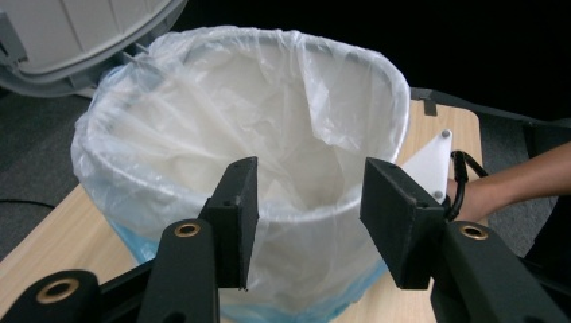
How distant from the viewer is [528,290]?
52 millimetres

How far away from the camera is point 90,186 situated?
179 millimetres

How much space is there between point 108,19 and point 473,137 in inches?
20.85

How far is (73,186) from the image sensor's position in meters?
1.330

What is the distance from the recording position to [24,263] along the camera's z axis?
15.20 inches

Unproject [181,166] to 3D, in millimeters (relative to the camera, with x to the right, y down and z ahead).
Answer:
(-100, 5, 282)

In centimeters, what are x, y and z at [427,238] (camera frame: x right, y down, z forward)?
(3.6, 1.9, 7.2)

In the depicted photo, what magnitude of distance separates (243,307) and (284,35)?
21.8cm

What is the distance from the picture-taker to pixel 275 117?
32.6 cm

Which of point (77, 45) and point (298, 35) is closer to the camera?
point (77, 45)

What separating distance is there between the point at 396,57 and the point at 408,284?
4.307 ft

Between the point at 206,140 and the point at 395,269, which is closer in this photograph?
the point at 395,269

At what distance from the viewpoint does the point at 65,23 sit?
0.175 m

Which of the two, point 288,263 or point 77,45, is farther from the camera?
point 77,45

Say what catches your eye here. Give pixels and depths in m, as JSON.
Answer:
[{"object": "liner bag", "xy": [270, 135], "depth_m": 0.344}]

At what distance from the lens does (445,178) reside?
245 mm

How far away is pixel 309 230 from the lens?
13.9 cm

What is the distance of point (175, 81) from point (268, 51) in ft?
0.287
